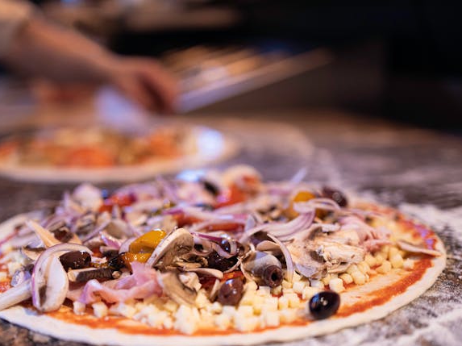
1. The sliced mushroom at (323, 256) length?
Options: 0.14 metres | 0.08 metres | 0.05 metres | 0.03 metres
0.05 metres
